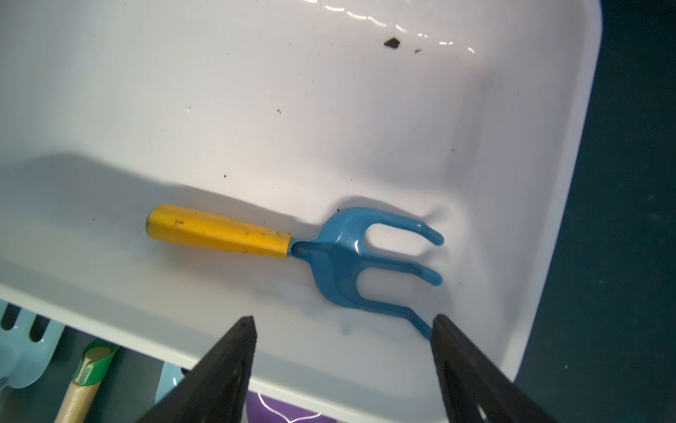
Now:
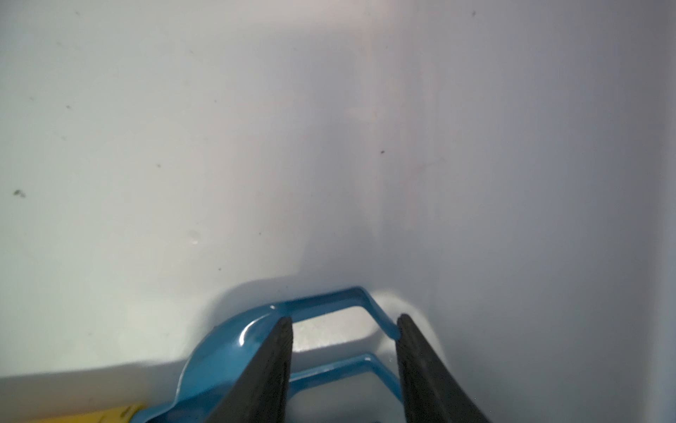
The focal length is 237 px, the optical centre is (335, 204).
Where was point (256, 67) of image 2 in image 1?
[404, 102]
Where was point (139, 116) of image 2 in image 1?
[346, 107]
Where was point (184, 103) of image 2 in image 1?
[367, 107]
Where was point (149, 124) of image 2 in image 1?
[348, 112]
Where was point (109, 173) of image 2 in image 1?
[324, 127]
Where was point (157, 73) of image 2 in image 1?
[360, 91]
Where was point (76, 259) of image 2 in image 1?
[295, 160]
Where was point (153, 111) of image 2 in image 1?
[352, 107]
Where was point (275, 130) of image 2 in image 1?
[403, 132]
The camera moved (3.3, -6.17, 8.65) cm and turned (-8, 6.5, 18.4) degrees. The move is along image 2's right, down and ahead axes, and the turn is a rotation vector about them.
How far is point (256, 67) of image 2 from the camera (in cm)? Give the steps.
Same point in image 1: (404, 102)
Lens distortion: small, but non-square pixels can throw off triangulation
Depth by eye ≈ 9.0 cm
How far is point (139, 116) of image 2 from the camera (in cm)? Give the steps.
Same point in image 1: (346, 107)
Lens distortion: small
Corrected for the turn = (346, 107) rotated by (8, -6.5, -18.4) degrees = (280, 71)
Parallax in x = 280 - 139 = 141 px
Pixels from centre = 280 - 335 = -55 px
Depth = (focal length * move right - pixels from centre * move ahead) / parallax = (237 * 3.3 - (-55) * 8.65) / 141 = (782.1 - (-475.75)) / 141 = 1257.85 / 141 = 8.9 cm
